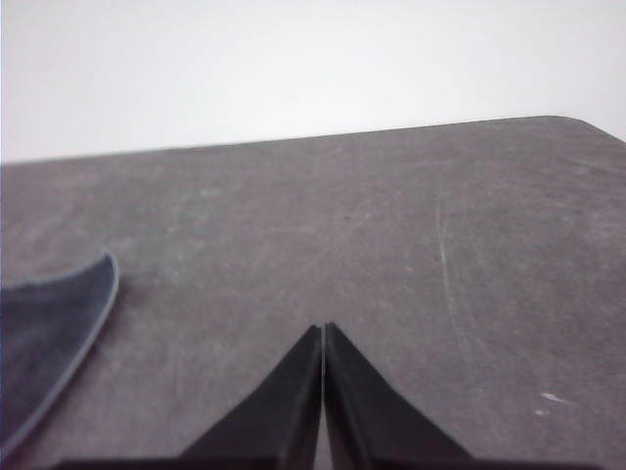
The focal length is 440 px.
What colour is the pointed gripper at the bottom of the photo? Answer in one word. Black
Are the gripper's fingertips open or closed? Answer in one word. Closed
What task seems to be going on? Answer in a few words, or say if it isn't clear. Not clear from this photo
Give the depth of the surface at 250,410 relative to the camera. 8.0 centimetres
